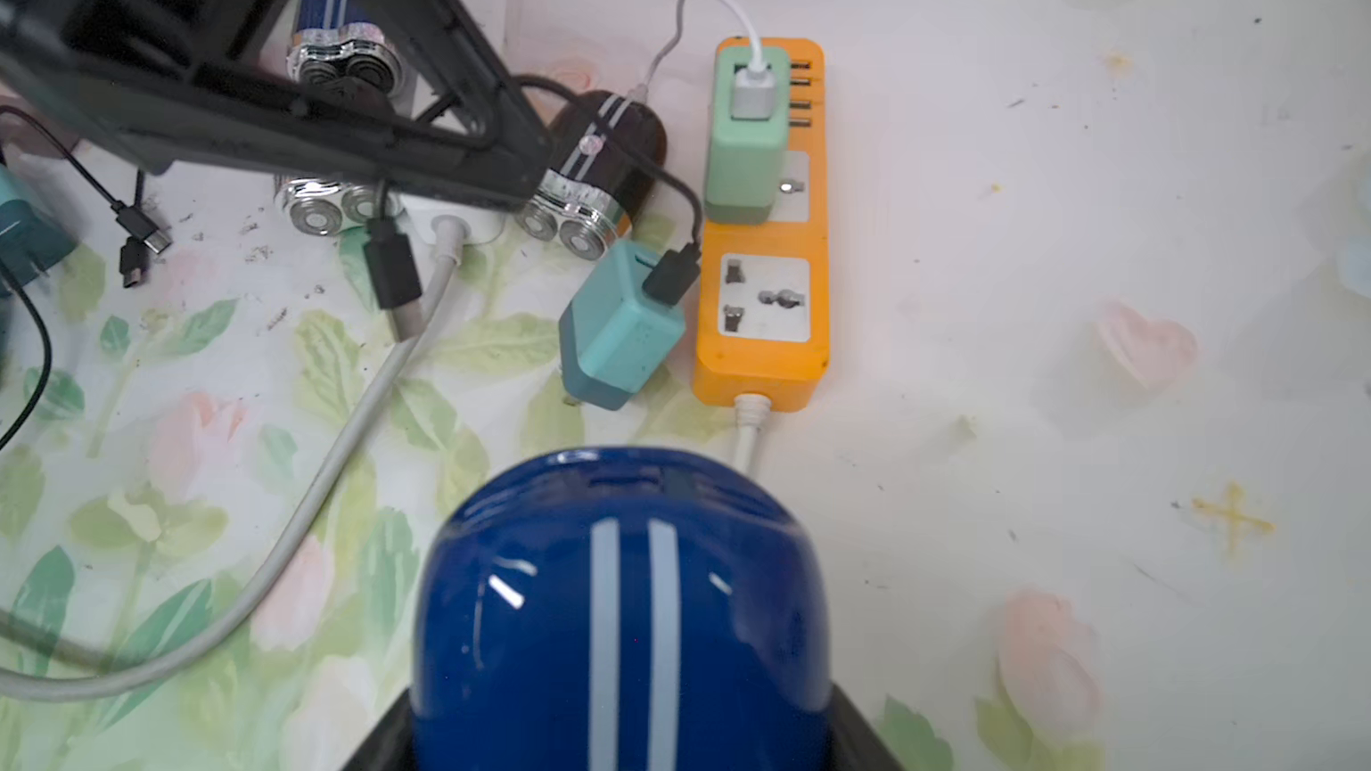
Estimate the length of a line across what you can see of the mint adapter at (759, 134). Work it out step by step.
Actual size ≈ 2.5 cm
Edges: (711, 130), (789, 137)
Apparent size = √((789 - 711)² + (137 - 130)²) = 78 px
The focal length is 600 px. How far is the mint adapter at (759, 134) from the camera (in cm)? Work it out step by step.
Distance = focal length × actual size / apparent size = 600 × 2.5 / 78 = 19.2 cm
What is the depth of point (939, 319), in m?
0.25
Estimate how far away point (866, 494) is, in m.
0.23
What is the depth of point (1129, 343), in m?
0.25
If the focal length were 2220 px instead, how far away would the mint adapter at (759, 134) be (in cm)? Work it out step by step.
Distance = focal length × actual size / apparent size = 2220 × 2.5 / 78 = 71.2 cm
